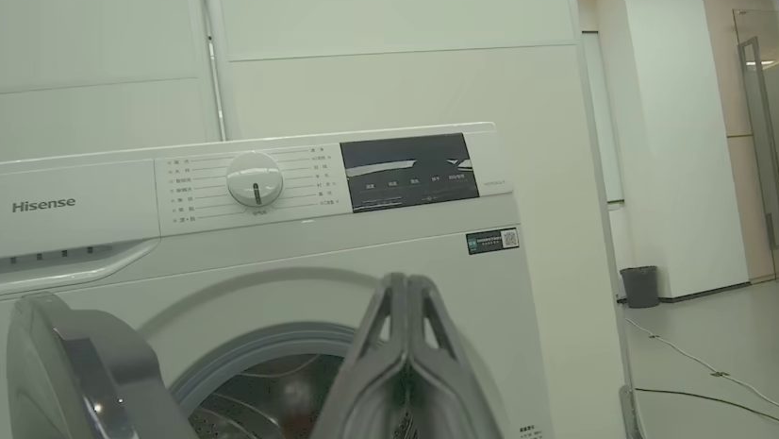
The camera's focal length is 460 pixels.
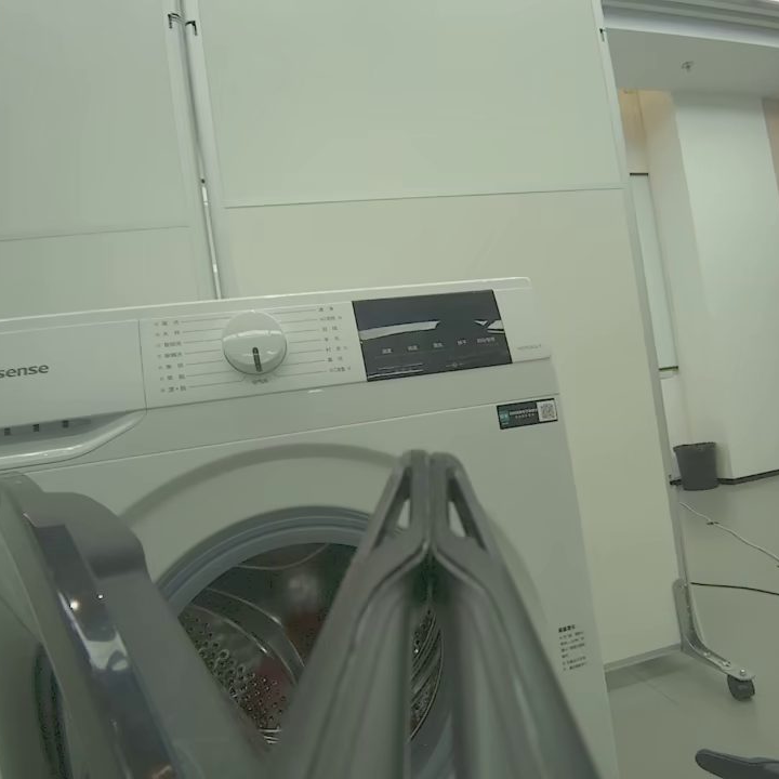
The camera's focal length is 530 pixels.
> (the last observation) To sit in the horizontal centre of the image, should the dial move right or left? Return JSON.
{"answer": "right"}
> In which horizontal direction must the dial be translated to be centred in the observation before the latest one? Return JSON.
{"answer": "right"}
